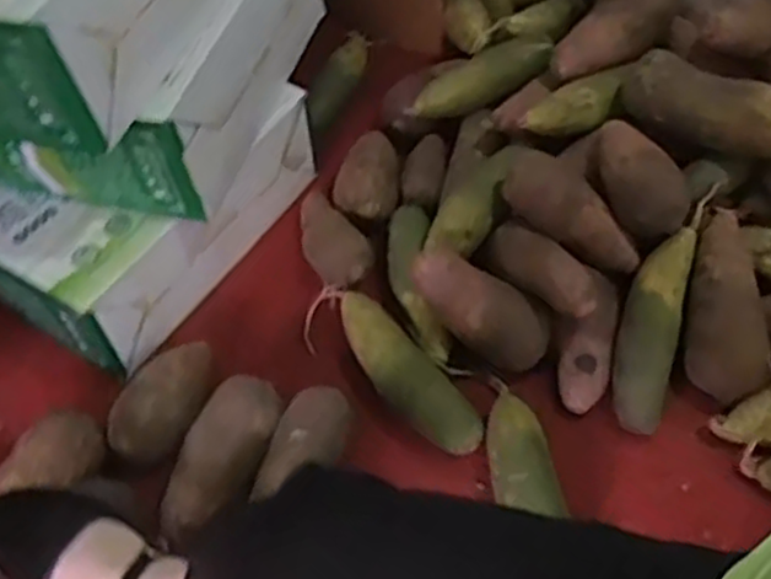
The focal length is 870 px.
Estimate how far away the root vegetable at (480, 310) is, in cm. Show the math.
Opposite edges: (415, 262), (544, 355)
Physical size ≈ 15.8 cm
Size in pixels = √((544 − 415)² + (355 − 262)²) = 159 px
Distance = focal length × physical size / size in pixels = 870 × 15.8 / 159 = 86.5 cm
